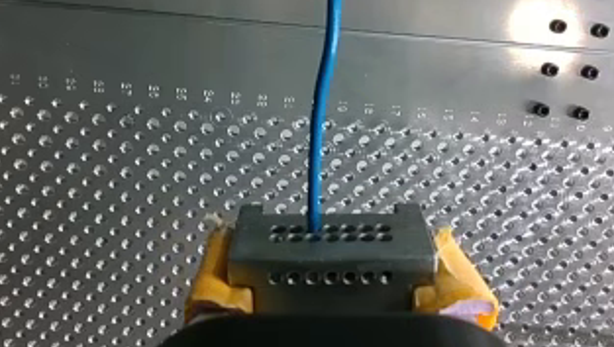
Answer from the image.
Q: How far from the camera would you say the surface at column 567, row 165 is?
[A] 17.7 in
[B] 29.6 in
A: A
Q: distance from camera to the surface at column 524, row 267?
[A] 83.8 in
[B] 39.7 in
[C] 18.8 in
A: C
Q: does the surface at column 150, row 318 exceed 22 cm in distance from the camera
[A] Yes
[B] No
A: A
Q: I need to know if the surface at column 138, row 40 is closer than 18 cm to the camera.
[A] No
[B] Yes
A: A
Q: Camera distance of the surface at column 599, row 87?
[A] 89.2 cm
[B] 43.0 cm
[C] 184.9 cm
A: B
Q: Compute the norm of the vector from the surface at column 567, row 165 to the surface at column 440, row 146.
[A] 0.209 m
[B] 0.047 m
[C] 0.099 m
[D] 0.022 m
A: C
